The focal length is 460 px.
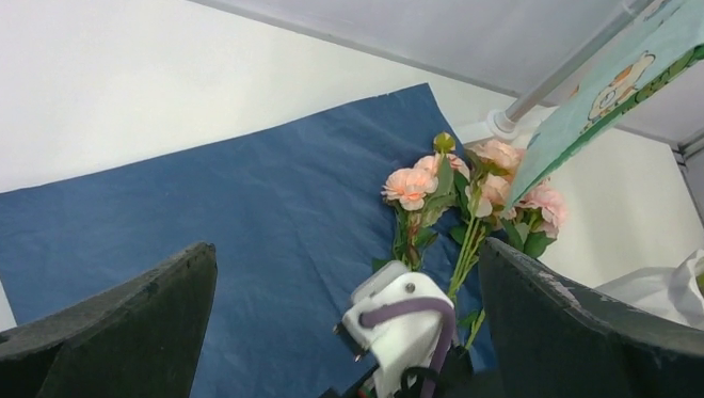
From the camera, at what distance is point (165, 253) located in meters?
0.458

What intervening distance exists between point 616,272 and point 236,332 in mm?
529

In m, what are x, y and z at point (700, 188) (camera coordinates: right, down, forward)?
(0.647, -0.020, 0.849)

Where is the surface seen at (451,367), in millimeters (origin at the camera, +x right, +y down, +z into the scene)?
(65, 109, 300)

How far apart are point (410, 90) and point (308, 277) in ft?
0.961

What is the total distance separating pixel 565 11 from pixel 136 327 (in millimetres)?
746

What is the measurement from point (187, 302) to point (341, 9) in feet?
2.102

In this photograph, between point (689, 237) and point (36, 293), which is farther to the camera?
point (689, 237)

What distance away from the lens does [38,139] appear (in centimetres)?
47.4

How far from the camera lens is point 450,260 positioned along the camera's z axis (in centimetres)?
56.4

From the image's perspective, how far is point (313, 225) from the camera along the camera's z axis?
528 millimetres

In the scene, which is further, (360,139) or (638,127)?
(638,127)

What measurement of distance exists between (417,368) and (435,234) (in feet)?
0.864

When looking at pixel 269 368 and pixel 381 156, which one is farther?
pixel 381 156

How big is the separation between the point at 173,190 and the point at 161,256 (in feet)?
0.252

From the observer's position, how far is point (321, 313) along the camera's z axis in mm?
481

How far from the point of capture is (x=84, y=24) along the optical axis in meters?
0.563

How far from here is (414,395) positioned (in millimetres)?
280

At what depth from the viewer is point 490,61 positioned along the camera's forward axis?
75.5cm

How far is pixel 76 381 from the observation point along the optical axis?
7.3 cm

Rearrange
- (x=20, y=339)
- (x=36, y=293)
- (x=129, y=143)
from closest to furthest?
(x=20, y=339), (x=36, y=293), (x=129, y=143)

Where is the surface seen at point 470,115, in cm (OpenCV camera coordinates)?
(18.5, -13.0, 71.7)

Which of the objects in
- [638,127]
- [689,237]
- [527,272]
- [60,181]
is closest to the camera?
[527,272]
